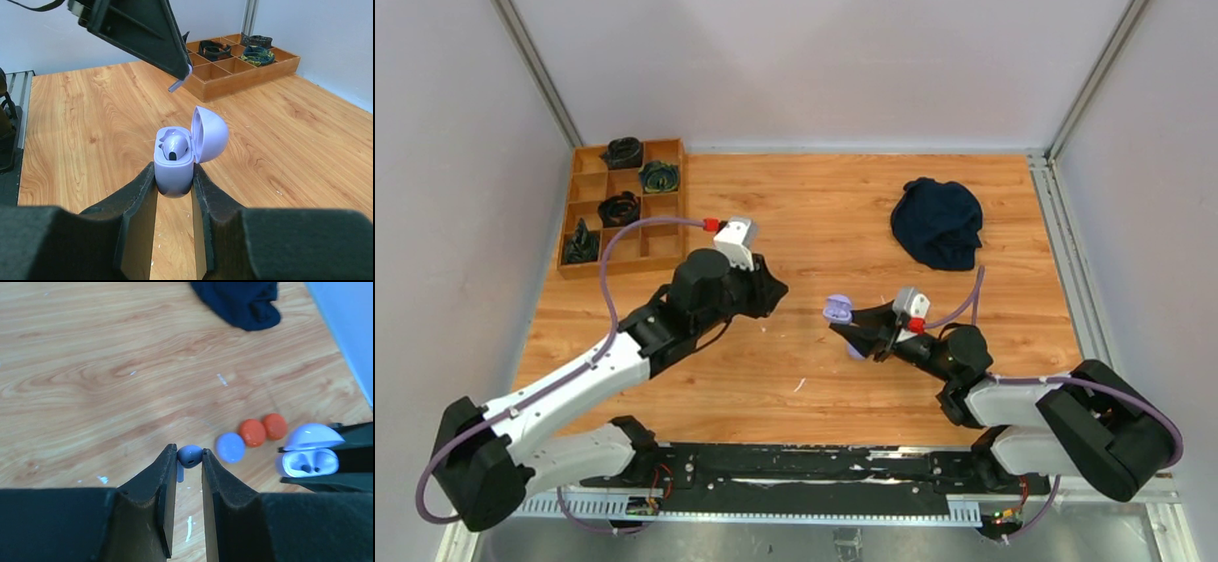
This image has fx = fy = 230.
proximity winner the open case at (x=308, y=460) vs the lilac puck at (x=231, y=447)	The open case.
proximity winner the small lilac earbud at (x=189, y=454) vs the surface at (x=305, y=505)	The surface at (x=305, y=505).
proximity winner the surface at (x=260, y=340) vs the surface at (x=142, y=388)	The surface at (x=142, y=388).
